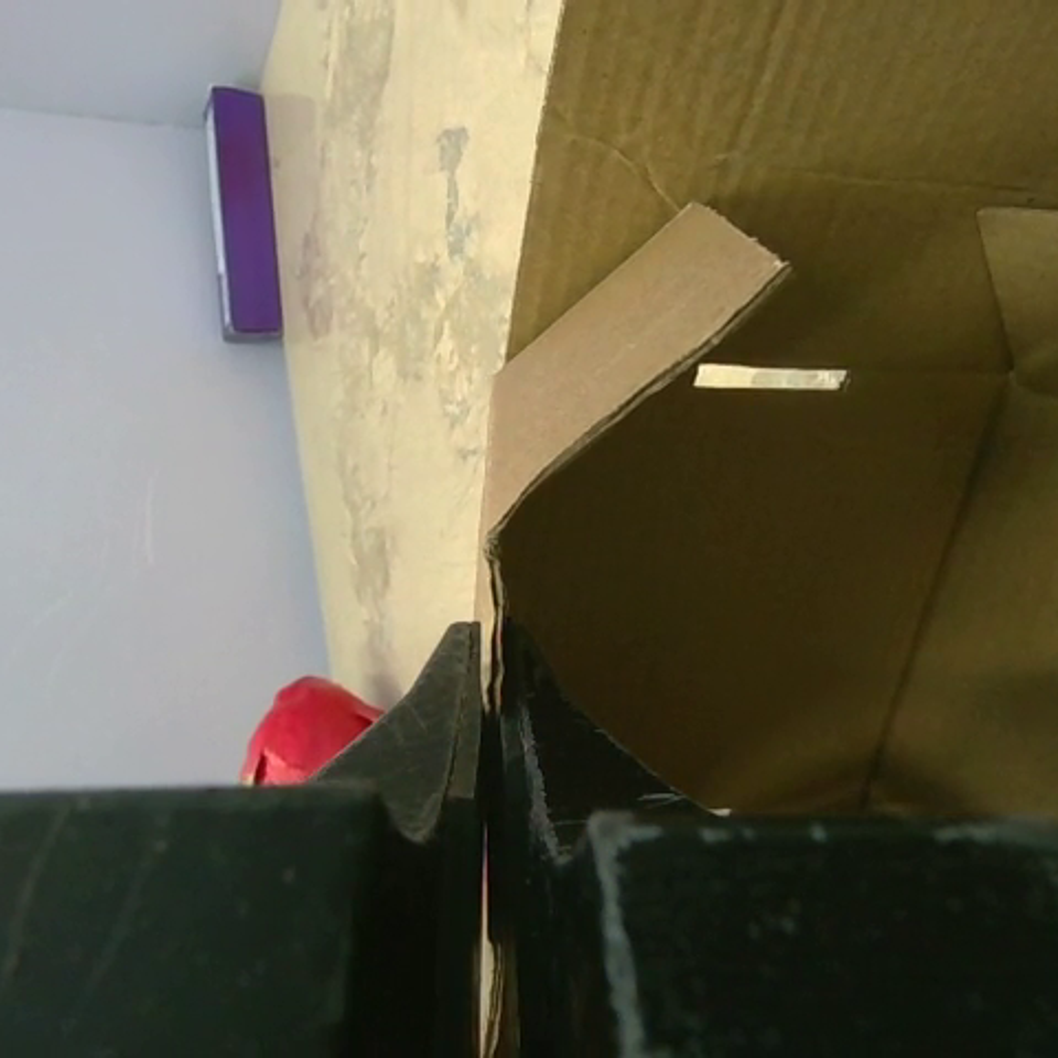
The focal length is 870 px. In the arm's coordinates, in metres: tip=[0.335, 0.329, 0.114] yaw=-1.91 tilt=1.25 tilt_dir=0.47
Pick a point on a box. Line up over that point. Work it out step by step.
Box: at (865, 574)
Where the gripper would land: (691, 621)
Offset right in the picture ≈ 0.002 m
Offset up in the picture ≈ 0.006 m
Picture right, in the arm's axes = (cos(yaw), sin(yaw)) = (cos(-1.91), sin(-1.91)) = (-0.333, -0.943)
Picture up, in the arm's axes = (-sin(yaw), cos(yaw)) = (0.943, -0.333)
Move = offset right × picture right + offset up × picture up = 0.002 × (-0.333, -0.943) + 0.006 × (0.943, -0.333) = (0.005, -0.004) m
Goal = tip + move = (0.335, 0.329) + (0.005, -0.004) = (0.340, 0.325) m
Length of the move = √(0.005² + (-0.004)²) = 0.006 m
Lined up before moving (within 0.02 m)? 0.006 < 0.02, so yes
